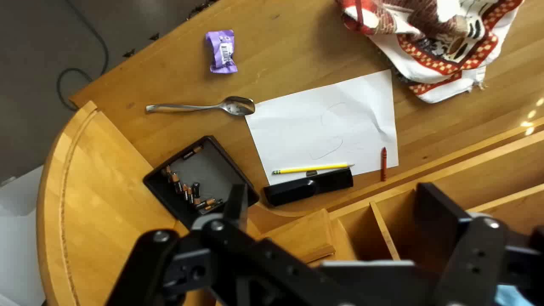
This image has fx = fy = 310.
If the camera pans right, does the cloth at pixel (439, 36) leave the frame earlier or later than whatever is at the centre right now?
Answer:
later
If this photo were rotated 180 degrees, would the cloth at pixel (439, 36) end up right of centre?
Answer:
no
